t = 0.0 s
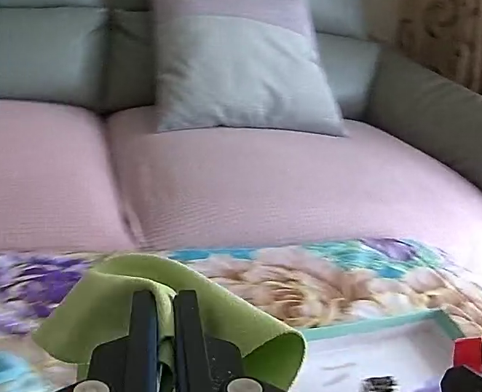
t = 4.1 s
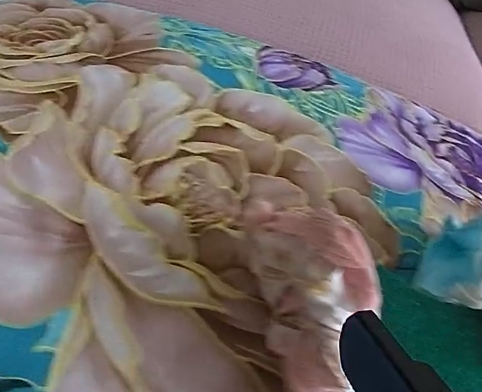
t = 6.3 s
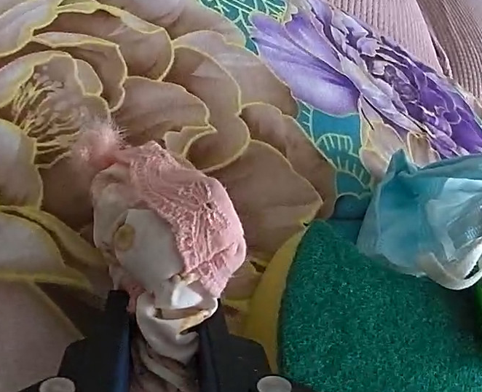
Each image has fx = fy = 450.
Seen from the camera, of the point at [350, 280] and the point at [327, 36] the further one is the point at [327, 36].
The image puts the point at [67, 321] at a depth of 12.5 cm.
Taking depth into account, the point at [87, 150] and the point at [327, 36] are 18.9 cm apart.
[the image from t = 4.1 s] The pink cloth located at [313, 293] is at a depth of 16.8 cm.
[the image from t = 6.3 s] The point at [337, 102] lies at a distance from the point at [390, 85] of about 6.4 cm.
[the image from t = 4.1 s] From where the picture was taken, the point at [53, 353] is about 18.0 cm away.
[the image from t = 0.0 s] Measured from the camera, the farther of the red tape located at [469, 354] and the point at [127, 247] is the point at [127, 247].
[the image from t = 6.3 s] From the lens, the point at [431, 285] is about 15.6 cm away.
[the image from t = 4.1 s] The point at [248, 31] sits 42.2 cm from the camera.
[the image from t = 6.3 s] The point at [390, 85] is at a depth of 28.1 cm.
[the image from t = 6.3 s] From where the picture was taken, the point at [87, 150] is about 15.5 cm away.
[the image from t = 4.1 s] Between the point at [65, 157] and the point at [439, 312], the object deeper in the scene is the point at [65, 157].
